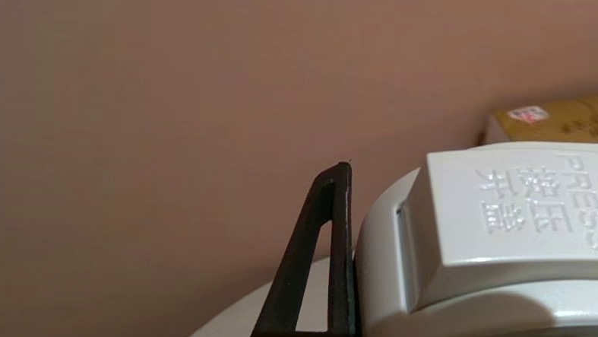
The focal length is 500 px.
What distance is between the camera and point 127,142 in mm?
392

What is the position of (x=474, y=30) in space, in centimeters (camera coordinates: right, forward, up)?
(12.9, 36.0, 10.0)

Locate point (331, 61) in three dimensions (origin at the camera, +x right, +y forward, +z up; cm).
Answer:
(2.5, 36.5, 7.6)

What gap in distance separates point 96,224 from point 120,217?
0.022m

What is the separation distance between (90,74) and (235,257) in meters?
0.229

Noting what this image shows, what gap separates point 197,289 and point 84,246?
0.123m

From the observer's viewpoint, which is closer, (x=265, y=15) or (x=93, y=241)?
(x=265, y=15)

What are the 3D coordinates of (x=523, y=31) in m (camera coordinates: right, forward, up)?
(0.169, 0.366, 0.103)

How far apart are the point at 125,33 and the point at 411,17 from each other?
0.189m

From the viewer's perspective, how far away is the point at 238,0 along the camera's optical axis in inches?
12.87

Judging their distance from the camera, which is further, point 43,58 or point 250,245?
point 250,245

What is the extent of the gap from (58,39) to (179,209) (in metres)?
0.170

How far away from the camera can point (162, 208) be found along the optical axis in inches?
17.47

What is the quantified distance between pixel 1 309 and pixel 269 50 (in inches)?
15.32

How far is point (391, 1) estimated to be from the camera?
13.33 inches

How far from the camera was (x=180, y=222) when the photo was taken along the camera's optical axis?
0.459 m

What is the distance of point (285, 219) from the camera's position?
476 millimetres

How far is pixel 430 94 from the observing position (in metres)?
0.396

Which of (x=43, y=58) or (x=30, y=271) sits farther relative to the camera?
(x=30, y=271)

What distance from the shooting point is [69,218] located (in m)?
0.439

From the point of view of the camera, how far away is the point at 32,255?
1.526ft
